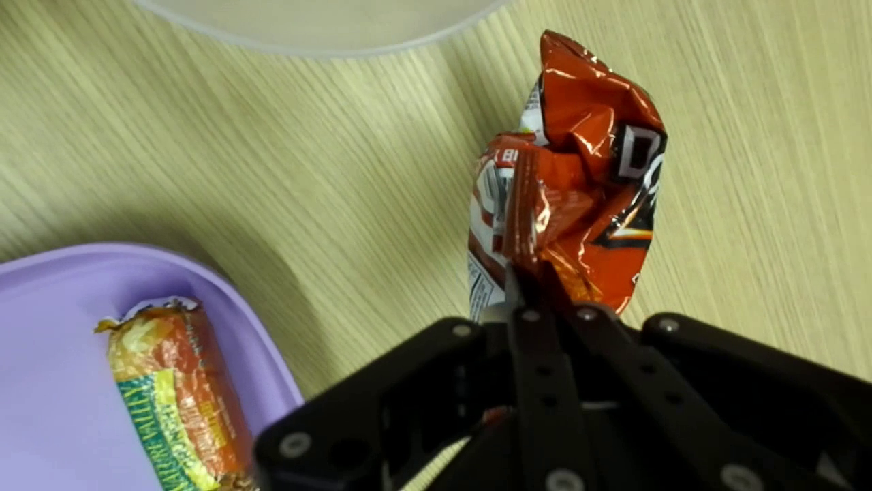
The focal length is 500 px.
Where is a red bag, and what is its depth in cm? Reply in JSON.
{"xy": [579, 156], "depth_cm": 16.4}
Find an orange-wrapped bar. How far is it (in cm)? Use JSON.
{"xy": [180, 396], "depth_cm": 22.4}
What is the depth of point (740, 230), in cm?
33.3
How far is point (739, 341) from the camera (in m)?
0.115
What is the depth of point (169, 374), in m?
0.220
